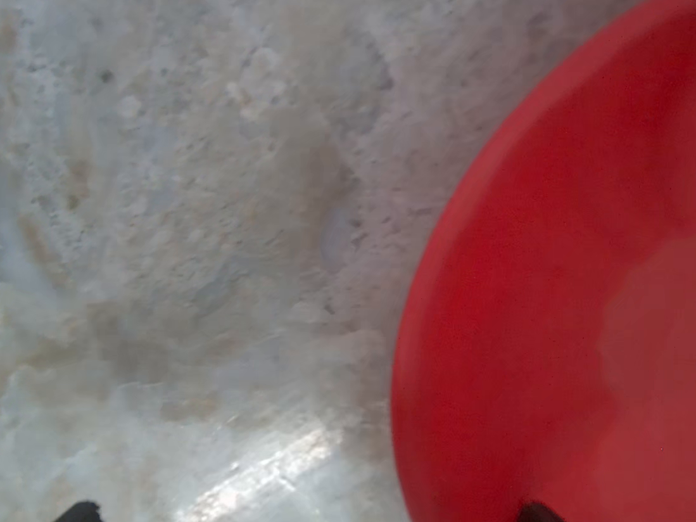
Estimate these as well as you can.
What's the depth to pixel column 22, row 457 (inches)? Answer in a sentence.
From where the picture was taken, pixel column 22, row 457 is about 4.5 inches away.
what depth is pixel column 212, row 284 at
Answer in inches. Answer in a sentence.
The estimated depth of pixel column 212, row 284 from the camera is 4.3 inches.
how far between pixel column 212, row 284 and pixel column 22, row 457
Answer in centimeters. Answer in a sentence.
The vector from pixel column 212, row 284 to pixel column 22, row 457 has a length of 7.7 centimeters.
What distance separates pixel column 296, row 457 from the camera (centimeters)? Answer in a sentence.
The camera sees pixel column 296, row 457 at a depth of 11.7 centimeters.
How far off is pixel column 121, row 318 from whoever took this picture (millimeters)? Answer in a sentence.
The distance from the camera to pixel column 121, row 318 is 109 millimeters.
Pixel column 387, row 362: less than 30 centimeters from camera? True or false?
true
